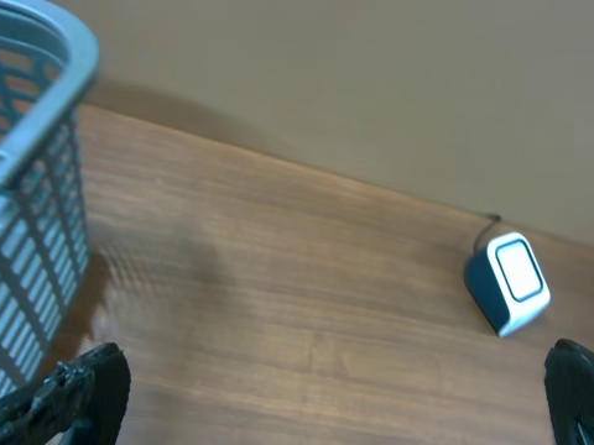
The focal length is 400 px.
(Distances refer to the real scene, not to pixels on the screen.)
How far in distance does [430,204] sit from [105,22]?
1.788ft

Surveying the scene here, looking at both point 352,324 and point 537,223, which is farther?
point 537,223

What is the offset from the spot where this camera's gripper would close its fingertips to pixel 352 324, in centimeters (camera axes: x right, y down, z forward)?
(6.5, 10.0, 42.7)

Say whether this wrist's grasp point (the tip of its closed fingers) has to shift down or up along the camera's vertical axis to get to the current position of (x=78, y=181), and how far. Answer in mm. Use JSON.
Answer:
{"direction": "up", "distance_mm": 70}

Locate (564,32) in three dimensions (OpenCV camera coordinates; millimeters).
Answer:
(307, -218, 430)

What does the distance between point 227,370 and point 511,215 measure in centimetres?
54.2

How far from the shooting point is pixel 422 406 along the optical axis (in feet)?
1.557

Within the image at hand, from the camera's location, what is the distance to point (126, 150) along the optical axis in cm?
62.3

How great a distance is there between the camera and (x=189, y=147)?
2.136 feet

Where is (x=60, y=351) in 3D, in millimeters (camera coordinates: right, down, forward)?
(-245, 135, 441)

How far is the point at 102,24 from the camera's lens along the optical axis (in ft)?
1.729

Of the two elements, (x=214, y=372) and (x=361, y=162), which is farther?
(x=361, y=162)

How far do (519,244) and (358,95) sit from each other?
0.312 m

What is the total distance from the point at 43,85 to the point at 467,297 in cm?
57.0

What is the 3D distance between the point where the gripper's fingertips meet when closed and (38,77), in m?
0.382

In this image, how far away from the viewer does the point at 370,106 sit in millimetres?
556

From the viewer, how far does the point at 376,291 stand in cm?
56.1

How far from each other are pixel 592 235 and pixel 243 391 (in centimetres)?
66.9

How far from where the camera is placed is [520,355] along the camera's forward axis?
54.1cm

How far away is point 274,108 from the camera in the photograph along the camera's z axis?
58.8 centimetres

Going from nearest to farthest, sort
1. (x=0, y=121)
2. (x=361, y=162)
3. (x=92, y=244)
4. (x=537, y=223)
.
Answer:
(x=0, y=121) < (x=92, y=244) < (x=361, y=162) < (x=537, y=223)

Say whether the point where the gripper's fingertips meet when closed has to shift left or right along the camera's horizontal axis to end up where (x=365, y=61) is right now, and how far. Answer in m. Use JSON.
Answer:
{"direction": "right", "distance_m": 0.080}

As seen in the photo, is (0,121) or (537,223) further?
(537,223)

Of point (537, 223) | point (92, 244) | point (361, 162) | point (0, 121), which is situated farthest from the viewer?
point (537, 223)

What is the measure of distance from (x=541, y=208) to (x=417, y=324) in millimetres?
327

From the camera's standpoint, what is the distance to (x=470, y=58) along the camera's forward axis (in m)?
0.474

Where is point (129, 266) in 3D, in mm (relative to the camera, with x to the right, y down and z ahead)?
(-204, 54, 514)
